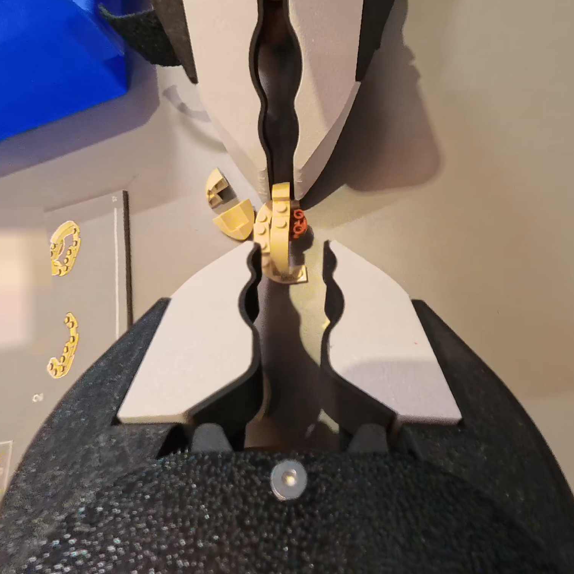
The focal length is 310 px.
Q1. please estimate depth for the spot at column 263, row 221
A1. Depth: 15.0 centimetres.

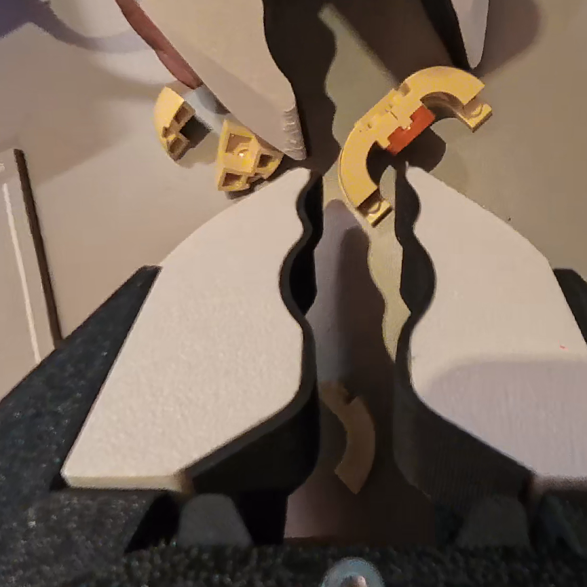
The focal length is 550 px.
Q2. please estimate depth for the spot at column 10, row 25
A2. Depth: 19.4 centimetres.

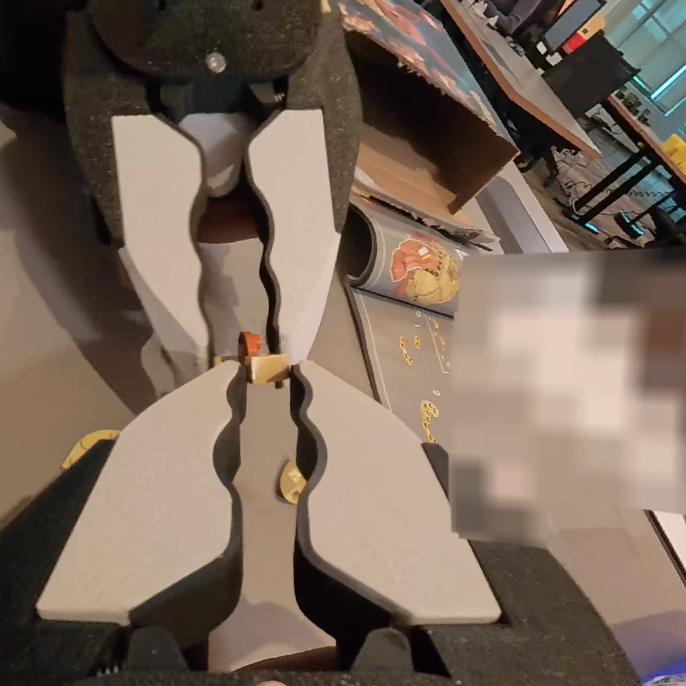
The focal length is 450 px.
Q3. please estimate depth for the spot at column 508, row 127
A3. Depth: 289.5 centimetres.

